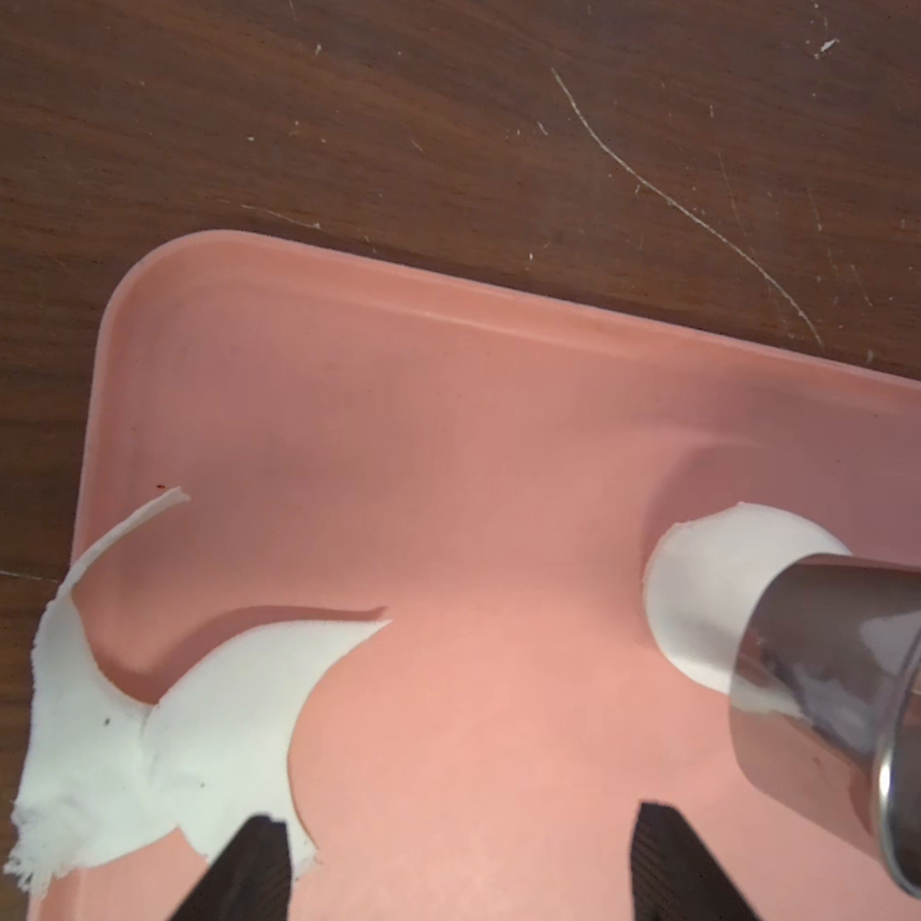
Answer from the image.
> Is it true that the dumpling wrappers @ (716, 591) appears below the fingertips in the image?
No
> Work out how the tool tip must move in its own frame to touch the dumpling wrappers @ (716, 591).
Right: 8.9 centimeters, down: 2.6 centimeters and forward: 8.9 centimeters
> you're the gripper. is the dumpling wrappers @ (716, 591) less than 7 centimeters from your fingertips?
No
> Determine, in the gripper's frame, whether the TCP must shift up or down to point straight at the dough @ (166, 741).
Down
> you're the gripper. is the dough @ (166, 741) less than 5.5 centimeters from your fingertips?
No
